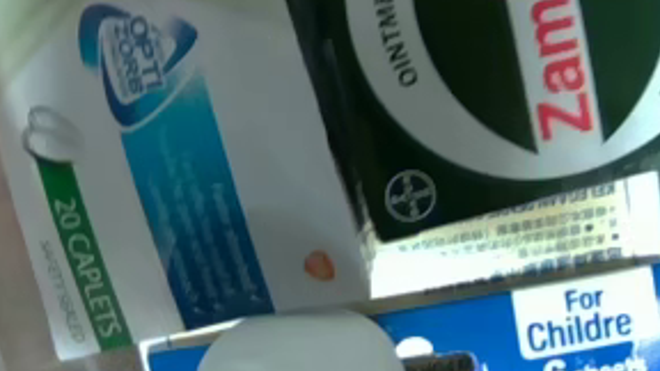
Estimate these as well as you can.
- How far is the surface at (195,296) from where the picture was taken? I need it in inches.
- about 4.2 inches
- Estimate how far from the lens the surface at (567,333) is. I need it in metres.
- about 0.137 metres
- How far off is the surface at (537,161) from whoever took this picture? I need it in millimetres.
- about 108 millimetres
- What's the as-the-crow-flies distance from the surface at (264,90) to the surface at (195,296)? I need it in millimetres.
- about 31 millimetres
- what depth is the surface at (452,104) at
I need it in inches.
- about 4.2 inches
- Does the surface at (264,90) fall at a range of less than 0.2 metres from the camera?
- yes
